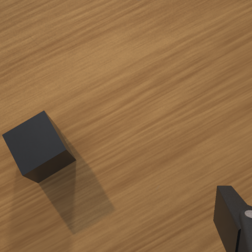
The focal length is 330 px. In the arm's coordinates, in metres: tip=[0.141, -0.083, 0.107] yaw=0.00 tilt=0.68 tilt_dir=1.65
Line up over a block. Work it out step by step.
Block: pixel (38, 147)
Going straight down, the gripper lands at: (108, 213)
Offset right in the picture ≈ -0.037 m
Offset up in the picture ≈ 0.035 m
Picture right, in the arm's axes = (cos(yaw), sin(yaw)) = (cos(0.00), sin(0.00)) = (1.000, 0.000)
Picture up, in the arm's axes = (-sin(yaw), cos(yaw)) = (0.000, 1.000)
Move = offset right * picture right + offset up * picture up = -0.037 * (1.000, 0.000) + 0.035 * (0.000, 1.000) = (-0.037, 0.035) m
Target = tip + move = (0.141, -0.083) + (-0.037, 0.035) = (0.104, -0.048) m
Length of the move = sqrt((-0.037)^2 + 0.035^2) = 0.051 m
Lined up before moving (within 0.02 m)? 0.051 >= 0.02, so no
